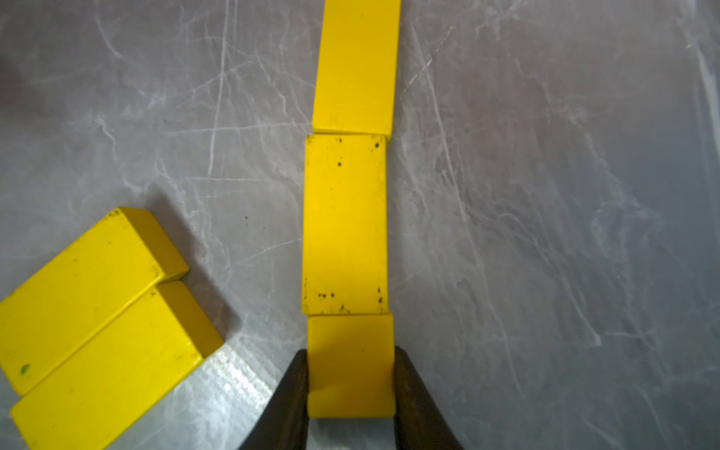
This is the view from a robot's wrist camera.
- camera-to-pixel x=188, y=344 distance: 0.087 m
- pixel x=334, y=322 depth from viewpoint: 0.088 m
- measured depth of pixel x=72, y=255: 0.090 m
- depth of pixel x=350, y=302: 0.089 m
- estimated depth of pixel x=429, y=101: 0.112 m
